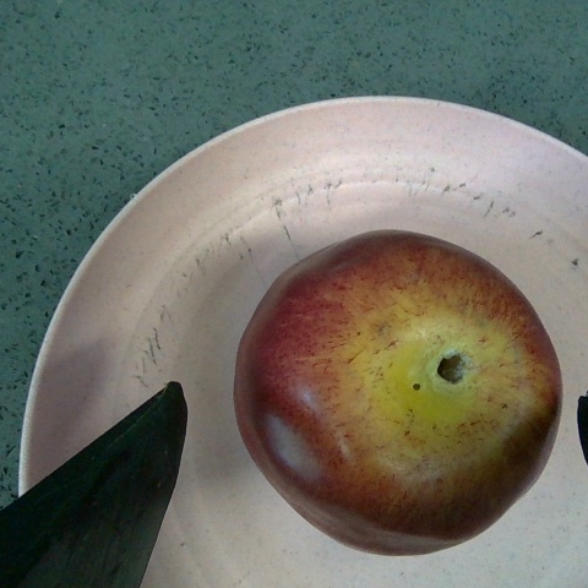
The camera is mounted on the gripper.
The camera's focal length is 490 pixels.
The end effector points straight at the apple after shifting 0.1 in right and 0.4 in up.
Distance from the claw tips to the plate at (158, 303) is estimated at 3.6 in.
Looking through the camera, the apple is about 3.8 in away.
